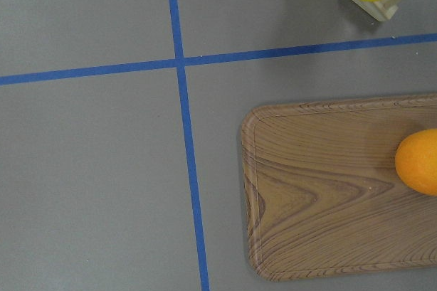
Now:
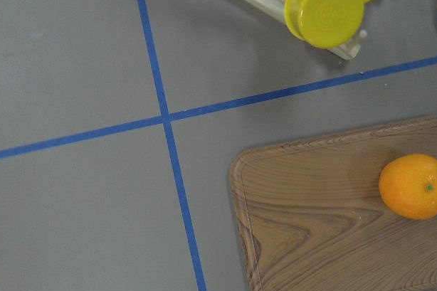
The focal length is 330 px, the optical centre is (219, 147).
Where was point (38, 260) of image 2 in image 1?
[34, 197]
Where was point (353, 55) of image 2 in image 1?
[388, 17]
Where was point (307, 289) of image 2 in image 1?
[306, 252]
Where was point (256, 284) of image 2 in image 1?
[255, 242]
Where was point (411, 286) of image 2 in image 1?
[410, 260]
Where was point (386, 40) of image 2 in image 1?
[424, 4]
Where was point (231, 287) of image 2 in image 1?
[230, 243]
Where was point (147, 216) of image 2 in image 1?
[151, 164]
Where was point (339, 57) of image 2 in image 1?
[373, 17]
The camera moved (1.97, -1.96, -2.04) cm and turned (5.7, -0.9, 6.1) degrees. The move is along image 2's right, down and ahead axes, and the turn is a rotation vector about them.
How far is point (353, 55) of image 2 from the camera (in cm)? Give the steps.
Match in image 1: (388, 17)
Lens distortion: small
Without the rotation = (388, 17) rotated by (-5.7, 0.9, -6.1) degrees = (376, 36)
Shift in x = 376 - 353 = 23 px
Pixels from centre = 376 - 219 = 157 px
Depth = (focal length * move right - pixels from centre * move ahead) / shift = (330 * 1.97 - 157 * (-2.04)) / 23 = (650.1 - (-320.28)) / 23 = 970.38 / 23 = 42.2 cm
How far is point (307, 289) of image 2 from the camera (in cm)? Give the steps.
Match in image 1: (306, 252)
Lens distortion: small
Without the rotation = (306, 252) rotated by (-5.7, 0.9, -6.1) degrees = (328, 279)
Shift in x = 328 - 307 = 21 px
Pixels from centre = 328 - 219 = 109 px
Depth = (focal length * move right - pixels from centre * move ahead) / shift = (330 * 1.97 - 109 * (-2.04)) / 21 = (650.1 - (-222.36)) / 21 = 872.46 / 21 = 41.5 cm
